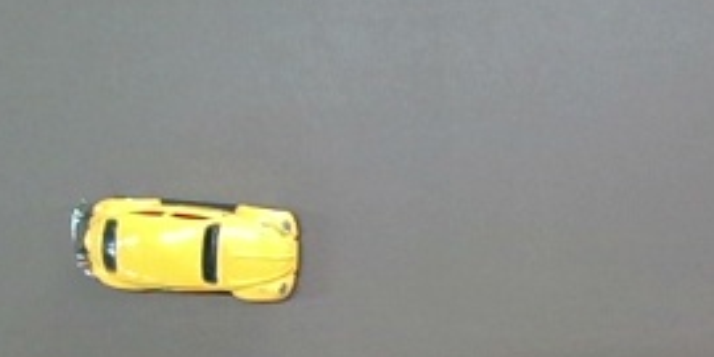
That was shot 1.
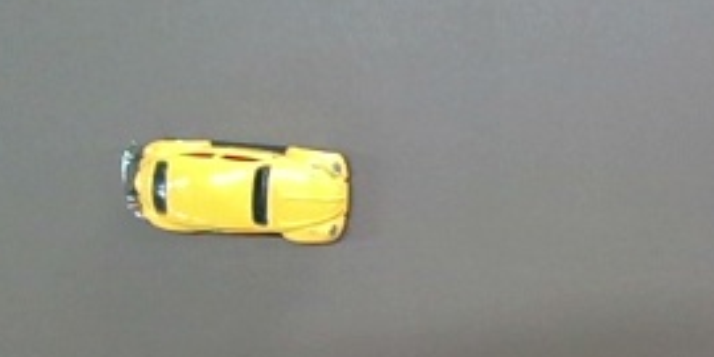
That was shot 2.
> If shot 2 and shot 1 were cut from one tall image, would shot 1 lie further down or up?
up
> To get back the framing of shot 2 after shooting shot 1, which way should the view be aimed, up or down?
down
